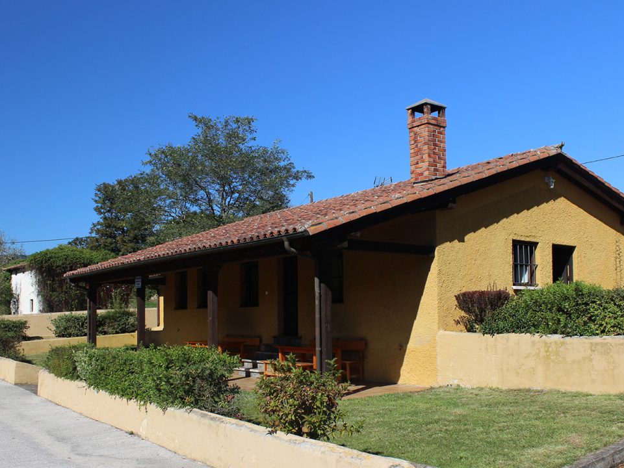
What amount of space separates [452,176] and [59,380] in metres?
8.12

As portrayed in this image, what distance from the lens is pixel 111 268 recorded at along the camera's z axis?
16.0 m

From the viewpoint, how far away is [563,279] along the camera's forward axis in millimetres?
13918

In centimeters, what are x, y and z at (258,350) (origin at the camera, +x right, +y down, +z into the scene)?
(-127, 275, 1517)

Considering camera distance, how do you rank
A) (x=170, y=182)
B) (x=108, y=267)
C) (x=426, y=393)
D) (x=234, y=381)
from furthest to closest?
(x=170, y=182), (x=108, y=267), (x=234, y=381), (x=426, y=393)

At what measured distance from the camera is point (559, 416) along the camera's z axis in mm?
7585

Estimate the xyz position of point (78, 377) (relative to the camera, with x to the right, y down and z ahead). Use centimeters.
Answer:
(-396, 243, 1087)

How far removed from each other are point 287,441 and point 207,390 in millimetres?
2054

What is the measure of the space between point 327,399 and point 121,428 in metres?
4.15

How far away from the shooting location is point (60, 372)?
11.5m

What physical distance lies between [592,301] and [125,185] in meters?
45.8

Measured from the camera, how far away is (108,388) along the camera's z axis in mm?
9337

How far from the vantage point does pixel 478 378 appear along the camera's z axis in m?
10.5

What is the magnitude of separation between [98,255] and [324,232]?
2979 centimetres

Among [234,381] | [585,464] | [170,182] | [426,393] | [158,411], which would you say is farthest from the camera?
[170,182]

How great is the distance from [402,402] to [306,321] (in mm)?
5015

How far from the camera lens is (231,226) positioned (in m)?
18.2

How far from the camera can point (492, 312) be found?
430 inches

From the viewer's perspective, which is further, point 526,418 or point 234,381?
point 234,381

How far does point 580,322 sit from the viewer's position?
9.58 metres

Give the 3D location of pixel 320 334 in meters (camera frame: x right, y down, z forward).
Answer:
(0.12, 1.51, 9.70)

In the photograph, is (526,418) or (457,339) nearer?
(526,418)

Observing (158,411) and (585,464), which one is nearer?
(585,464)
